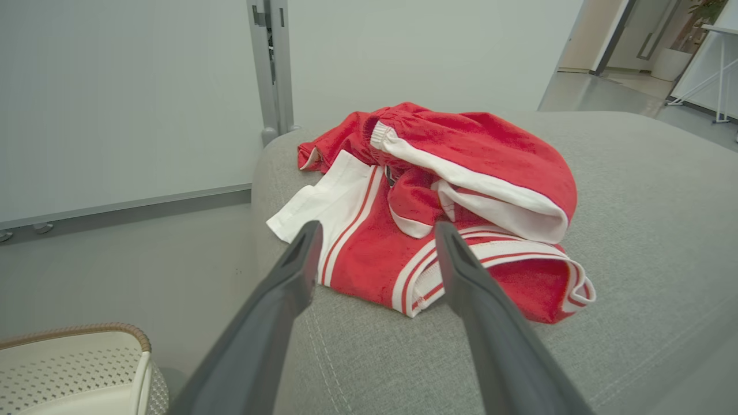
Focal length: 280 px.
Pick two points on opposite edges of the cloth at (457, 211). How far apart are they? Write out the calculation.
Actual span ≈ 26.2 cm
Opposite edges: (287, 204), (570, 217)
Span in pixels = √((570 - 287)² + (217 - 204)²) = 283 px
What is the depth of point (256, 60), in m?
0.628
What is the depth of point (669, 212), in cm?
34.7
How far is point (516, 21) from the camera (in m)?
0.817
